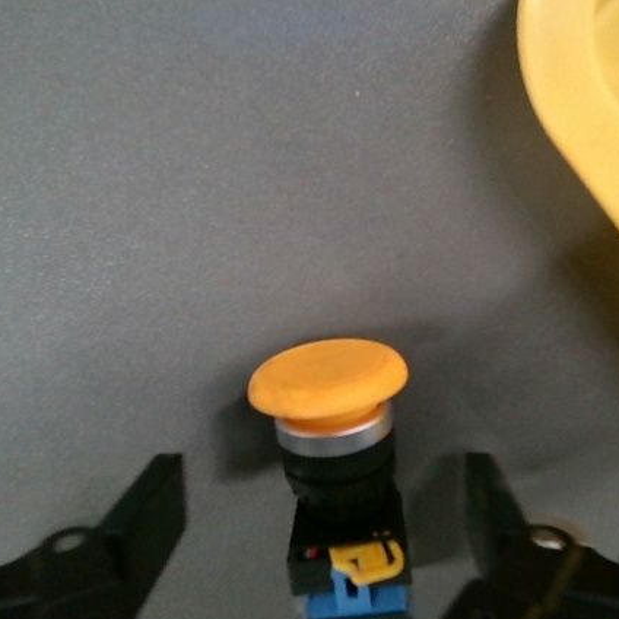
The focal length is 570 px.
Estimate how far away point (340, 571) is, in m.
0.132
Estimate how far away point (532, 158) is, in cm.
14.4
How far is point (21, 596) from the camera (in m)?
0.103
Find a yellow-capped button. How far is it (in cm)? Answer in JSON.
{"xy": [327, 384], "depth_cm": 12.9}
